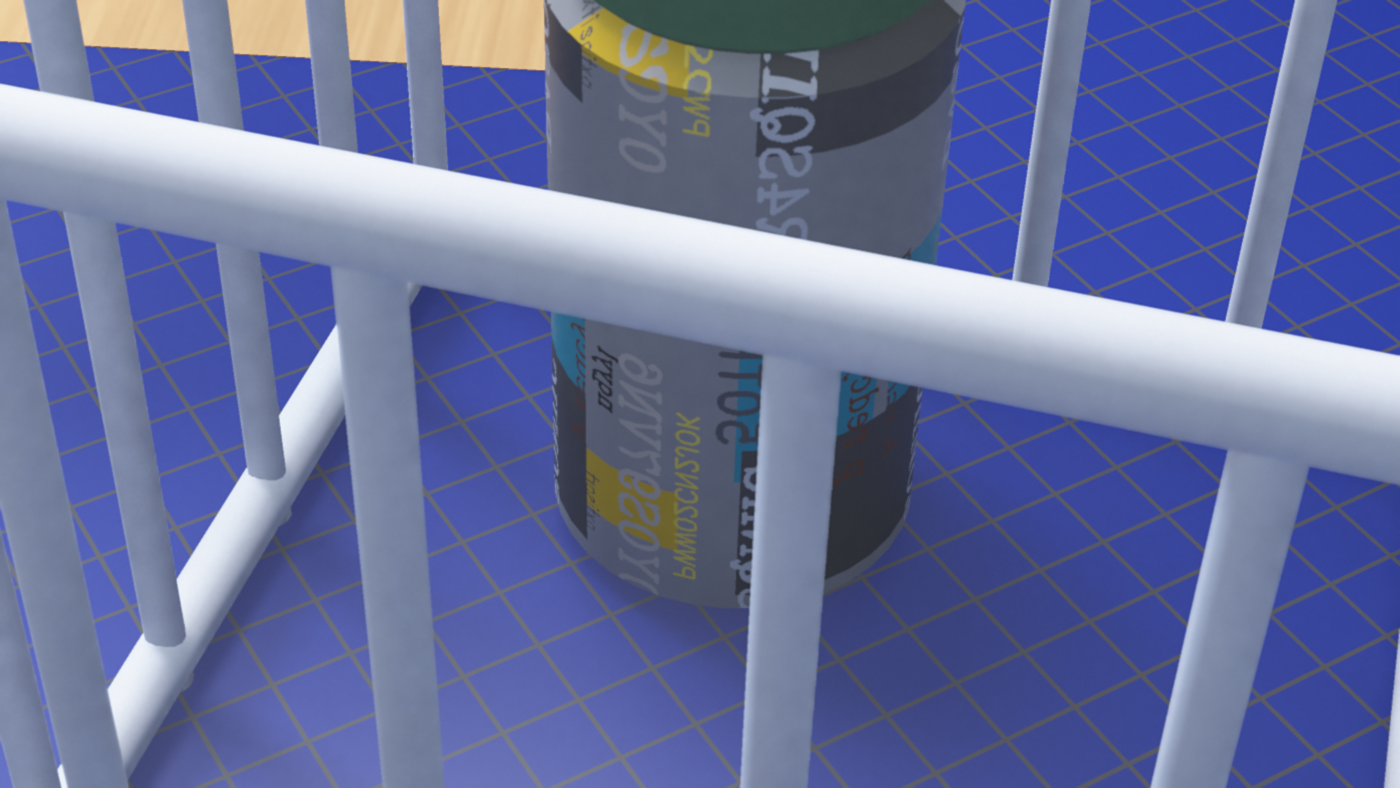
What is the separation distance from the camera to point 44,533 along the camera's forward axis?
11.21 inches

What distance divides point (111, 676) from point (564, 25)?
15.6cm

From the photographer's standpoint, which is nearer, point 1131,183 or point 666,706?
point 666,706

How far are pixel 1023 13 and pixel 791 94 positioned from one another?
0.264 metres

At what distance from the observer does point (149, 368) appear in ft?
1.724

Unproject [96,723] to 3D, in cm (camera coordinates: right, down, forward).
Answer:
(-7.7, 4.2, 30.8)

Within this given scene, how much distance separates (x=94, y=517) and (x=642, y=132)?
0.160 m

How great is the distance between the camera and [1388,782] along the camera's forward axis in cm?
43.5

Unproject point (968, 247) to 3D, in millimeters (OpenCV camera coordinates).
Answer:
(62, -34, 564)

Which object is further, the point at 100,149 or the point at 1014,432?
the point at 1014,432

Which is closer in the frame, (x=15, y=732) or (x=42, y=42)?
(x=42, y=42)

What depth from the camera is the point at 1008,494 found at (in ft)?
1.648

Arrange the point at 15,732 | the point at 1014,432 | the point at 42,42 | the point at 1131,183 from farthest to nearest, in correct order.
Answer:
1. the point at 1131,183
2. the point at 1014,432
3. the point at 15,732
4. the point at 42,42

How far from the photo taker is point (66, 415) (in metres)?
0.514

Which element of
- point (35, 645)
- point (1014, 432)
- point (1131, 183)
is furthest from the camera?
point (1131, 183)

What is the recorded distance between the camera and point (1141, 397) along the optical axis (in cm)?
22.2

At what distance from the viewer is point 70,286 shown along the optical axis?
0.546 m

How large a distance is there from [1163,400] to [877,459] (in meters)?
0.236

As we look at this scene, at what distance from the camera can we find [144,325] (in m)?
0.536

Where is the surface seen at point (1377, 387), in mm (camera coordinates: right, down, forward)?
(61, -1, 218)

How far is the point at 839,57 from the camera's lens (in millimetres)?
392

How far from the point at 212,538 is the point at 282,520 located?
19 mm
